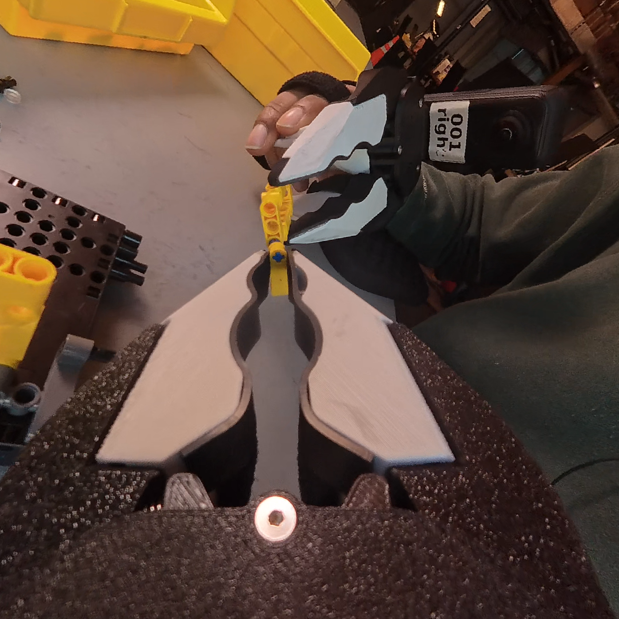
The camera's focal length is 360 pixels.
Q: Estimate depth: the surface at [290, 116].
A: about 7.4 in
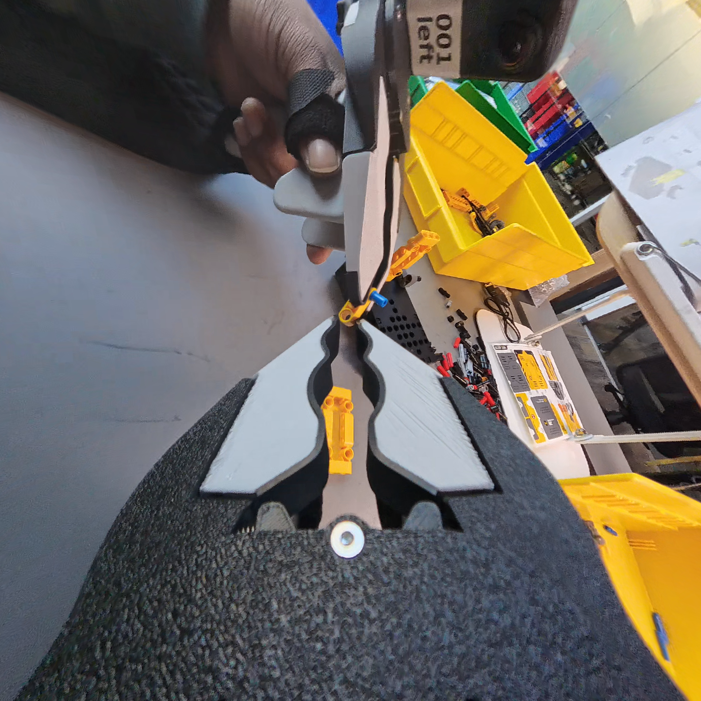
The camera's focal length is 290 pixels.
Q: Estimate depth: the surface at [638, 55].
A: about 124.2 in
